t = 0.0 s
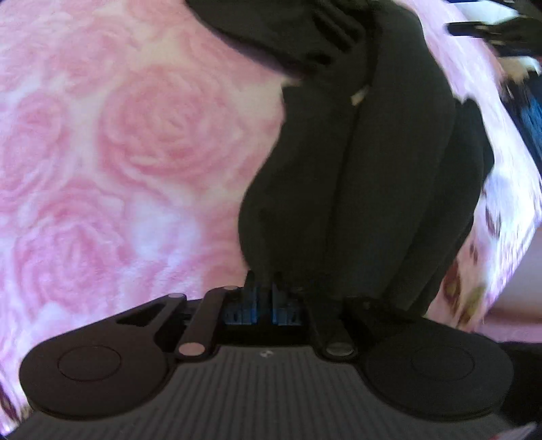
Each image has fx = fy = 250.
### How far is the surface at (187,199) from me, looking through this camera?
~19.4 centimeters.

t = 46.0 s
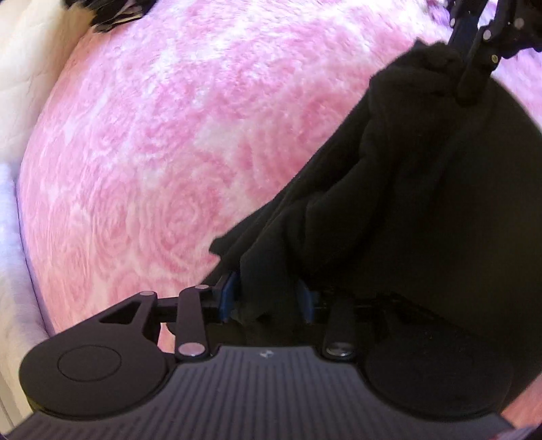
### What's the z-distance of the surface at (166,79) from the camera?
~25.3 centimeters.

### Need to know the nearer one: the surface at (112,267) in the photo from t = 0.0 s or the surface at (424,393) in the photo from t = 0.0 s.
The surface at (424,393) in the photo from t = 0.0 s.

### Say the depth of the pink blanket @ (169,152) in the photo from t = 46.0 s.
~23.9 centimeters.

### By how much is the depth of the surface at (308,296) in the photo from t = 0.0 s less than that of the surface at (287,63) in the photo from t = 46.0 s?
9.4 centimeters.

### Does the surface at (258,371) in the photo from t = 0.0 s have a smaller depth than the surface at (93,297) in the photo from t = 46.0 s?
Yep.

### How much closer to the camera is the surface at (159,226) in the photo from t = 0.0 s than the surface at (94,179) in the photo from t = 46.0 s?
11.2 centimeters.

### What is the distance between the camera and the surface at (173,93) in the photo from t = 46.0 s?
~24.6 centimeters.

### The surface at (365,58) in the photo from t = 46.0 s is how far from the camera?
~16.6 centimeters.

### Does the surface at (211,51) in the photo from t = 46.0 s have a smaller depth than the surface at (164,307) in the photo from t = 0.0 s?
Nope.

